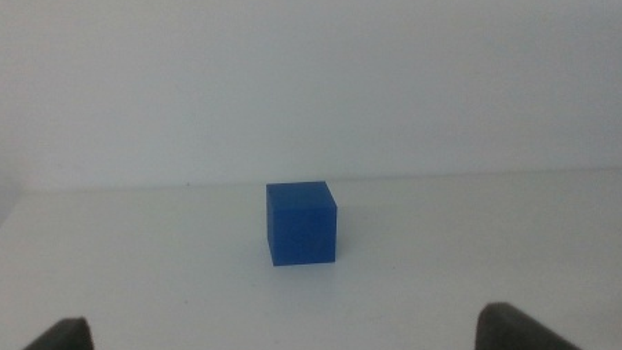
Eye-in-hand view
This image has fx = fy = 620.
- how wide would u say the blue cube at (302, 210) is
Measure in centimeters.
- 5.3 centimeters
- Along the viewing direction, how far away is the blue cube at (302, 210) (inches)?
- 18.9 inches
